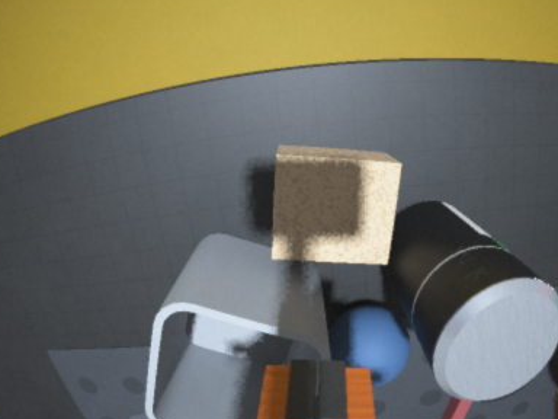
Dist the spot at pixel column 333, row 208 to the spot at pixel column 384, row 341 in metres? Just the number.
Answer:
0.09
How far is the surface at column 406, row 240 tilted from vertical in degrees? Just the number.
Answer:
0
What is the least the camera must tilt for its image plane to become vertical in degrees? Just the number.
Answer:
73
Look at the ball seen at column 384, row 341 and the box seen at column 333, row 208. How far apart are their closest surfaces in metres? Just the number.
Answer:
0.04
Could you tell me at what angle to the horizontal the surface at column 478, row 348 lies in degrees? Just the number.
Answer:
0
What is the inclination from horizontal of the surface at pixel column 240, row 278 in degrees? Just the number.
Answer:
90
